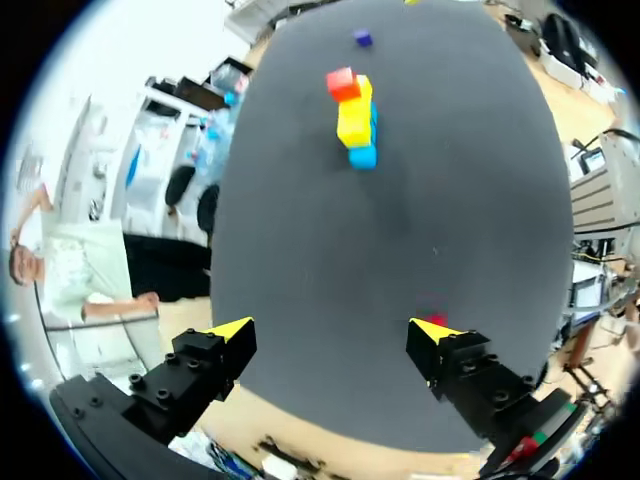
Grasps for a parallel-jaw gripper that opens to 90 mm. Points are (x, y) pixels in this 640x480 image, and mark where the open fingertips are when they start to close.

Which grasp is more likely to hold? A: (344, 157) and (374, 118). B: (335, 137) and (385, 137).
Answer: B

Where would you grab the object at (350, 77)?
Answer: [[330, 106], [372, 100]]

